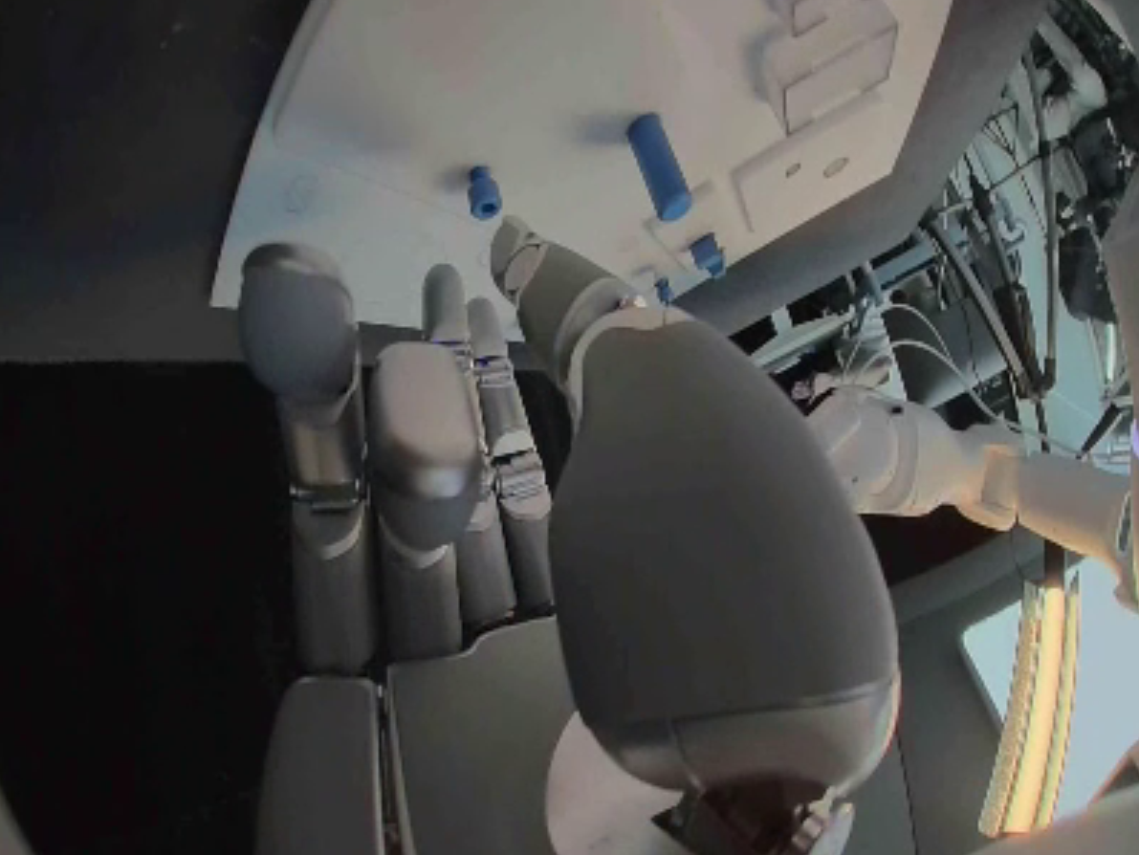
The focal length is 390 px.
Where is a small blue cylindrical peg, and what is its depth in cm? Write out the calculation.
Position in the image: (664, 176)
Edge pixels: (639, 118), (678, 216)
Apparent span = sqrt((678 - 639)^2 + (216 - 118)^2) = 105 px
Physical span ≈ 4.1 cm
Depth = focal length * physical span / apparent span = 390 * 4.1 / 105 = 15.2 cm
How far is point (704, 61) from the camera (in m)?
0.144
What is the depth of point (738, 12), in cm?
12.4
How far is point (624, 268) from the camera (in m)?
0.306
